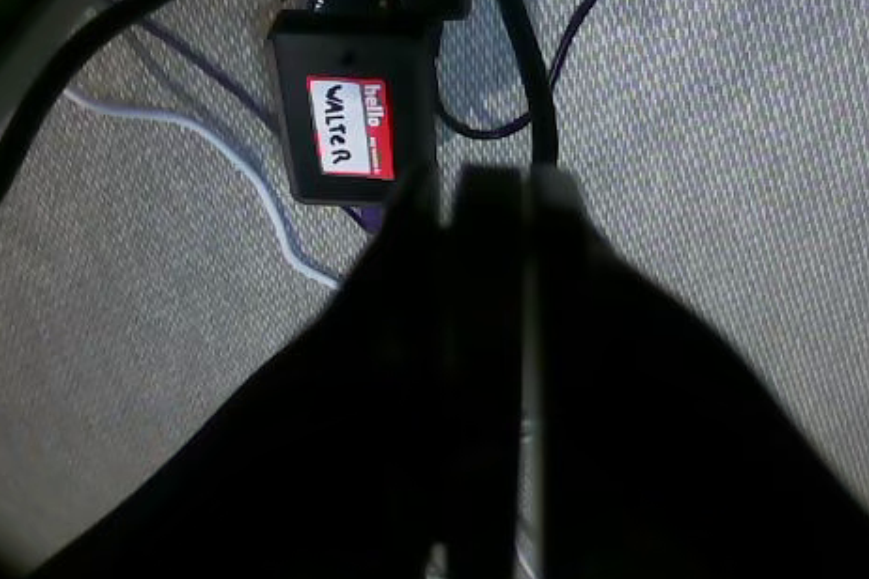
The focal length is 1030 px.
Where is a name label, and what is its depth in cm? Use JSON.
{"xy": [350, 130], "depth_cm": 67.0}
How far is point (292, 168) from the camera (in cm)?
69.2
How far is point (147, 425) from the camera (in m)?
0.98
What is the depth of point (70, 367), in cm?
93.2
